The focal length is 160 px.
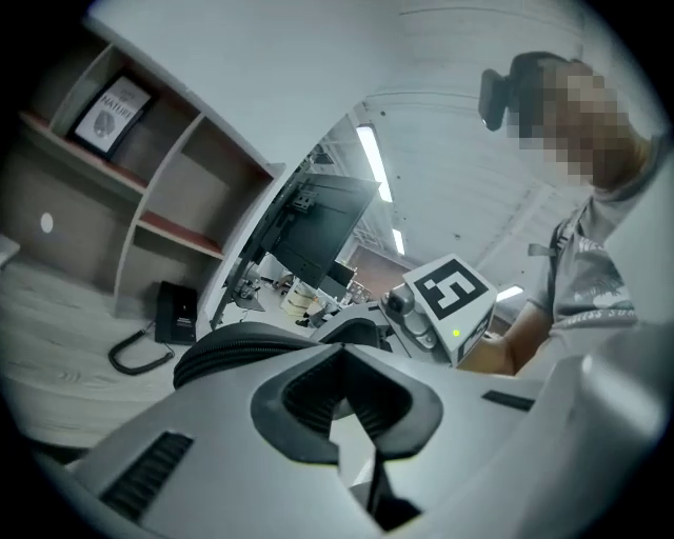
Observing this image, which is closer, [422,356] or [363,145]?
[422,356]

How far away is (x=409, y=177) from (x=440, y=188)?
0.51 m

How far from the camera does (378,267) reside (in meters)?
5.28

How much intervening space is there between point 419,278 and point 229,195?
0.58m

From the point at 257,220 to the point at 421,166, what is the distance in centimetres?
227.0

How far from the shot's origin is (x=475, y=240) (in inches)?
93.73

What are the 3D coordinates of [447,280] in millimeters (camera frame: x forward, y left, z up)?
(133, -101, -10)

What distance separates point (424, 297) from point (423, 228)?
11.991 feet

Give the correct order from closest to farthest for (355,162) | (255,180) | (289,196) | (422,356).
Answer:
(422,356) < (255,180) < (289,196) < (355,162)

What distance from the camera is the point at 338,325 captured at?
7.03 inches

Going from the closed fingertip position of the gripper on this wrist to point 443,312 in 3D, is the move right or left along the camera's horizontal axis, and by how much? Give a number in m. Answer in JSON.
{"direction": "right", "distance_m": 0.079}

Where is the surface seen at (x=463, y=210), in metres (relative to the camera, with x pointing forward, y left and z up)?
(2.002, -1.916, 0.927)

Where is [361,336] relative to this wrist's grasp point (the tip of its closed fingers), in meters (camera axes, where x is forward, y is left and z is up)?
(0.071, -0.019, -0.026)

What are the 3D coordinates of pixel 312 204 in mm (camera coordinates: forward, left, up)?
(900, 163, 390)

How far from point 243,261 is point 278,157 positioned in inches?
27.71

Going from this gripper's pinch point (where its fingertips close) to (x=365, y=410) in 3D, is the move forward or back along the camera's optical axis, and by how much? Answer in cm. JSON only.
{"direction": "back", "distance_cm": 3.4}

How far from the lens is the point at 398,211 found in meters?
3.18

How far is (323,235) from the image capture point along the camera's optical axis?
891 millimetres

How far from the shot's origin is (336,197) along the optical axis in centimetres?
92.7

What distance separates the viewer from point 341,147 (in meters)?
2.17

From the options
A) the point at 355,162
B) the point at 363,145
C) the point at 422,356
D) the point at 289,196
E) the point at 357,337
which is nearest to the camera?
the point at 422,356

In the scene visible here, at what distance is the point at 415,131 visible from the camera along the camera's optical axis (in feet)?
4.47

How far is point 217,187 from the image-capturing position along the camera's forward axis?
0.39 metres

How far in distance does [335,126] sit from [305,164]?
1419 millimetres

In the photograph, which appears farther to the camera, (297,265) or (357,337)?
(297,265)

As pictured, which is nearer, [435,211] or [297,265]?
[297,265]

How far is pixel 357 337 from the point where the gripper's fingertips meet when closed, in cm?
8.1
